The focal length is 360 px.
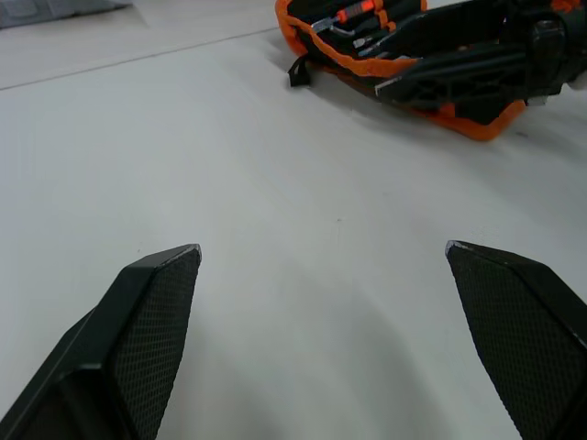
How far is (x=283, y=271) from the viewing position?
0.492 ft

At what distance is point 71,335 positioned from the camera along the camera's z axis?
0.062m

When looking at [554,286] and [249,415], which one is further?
[249,415]

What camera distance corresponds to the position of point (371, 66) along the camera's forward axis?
22.5 centimetres

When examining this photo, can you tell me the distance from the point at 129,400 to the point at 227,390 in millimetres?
61

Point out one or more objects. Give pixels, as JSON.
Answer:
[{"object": "roll", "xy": [404, 55]}]

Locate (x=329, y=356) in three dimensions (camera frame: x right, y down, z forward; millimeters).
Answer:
(13, 48, 127)

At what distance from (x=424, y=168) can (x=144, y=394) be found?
0.177 meters

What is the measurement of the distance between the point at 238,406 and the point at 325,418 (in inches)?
1.08

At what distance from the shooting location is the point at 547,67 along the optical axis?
17.7 centimetres

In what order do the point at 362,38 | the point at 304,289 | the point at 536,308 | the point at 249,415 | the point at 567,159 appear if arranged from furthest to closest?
the point at 362,38, the point at 567,159, the point at 304,289, the point at 249,415, the point at 536,308

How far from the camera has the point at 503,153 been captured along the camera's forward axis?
0.680ft

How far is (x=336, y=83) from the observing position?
262 mm

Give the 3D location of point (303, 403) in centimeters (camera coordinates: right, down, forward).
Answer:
(0.3, 6.0, 11.5)

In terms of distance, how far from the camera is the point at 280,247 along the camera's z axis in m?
0.159

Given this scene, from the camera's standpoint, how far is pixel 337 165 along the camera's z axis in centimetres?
20.0

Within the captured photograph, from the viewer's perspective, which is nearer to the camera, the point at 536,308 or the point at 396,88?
the point at 536,308

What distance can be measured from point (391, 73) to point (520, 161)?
90 millimetres
